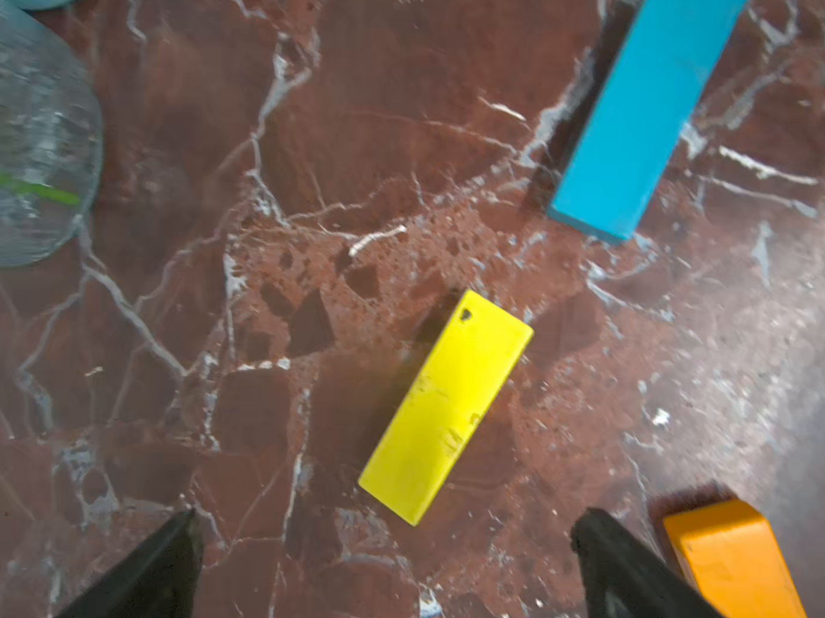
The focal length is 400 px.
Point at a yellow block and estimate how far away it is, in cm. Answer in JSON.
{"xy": [447, 407], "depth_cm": 15.8}
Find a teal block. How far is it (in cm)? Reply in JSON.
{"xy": [647, 100], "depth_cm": 13.7}
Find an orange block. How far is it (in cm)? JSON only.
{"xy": [733, 580], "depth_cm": 13.8}
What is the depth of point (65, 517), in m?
0.222
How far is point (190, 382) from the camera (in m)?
0.201
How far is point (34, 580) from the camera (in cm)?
22.9
